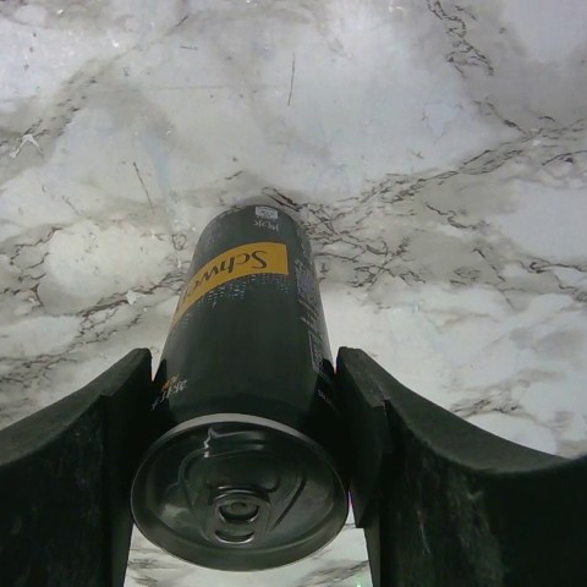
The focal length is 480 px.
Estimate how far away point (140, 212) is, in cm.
23.8
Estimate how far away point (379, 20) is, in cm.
19.6
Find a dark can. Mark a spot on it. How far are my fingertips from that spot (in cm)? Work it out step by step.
Where the fingertips would meet: pixel (245, 354), depth ≈ 14.9 cm
Dark can: pixel (239, 486), depth ≈ 11.3 cm
Ahead = object depth − fingertip depth = 11.3 − 14.9 = -3.6 cm
Right of the fingertips ≈ 0.0 cm
Down from the fingertips ≈ 2.7 cm
Straight-line distance = √(ahead² + right² + down²) = √((-3.6)² + 0.0² + 2.7²) = 4.5 cm
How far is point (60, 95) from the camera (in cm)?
21.1
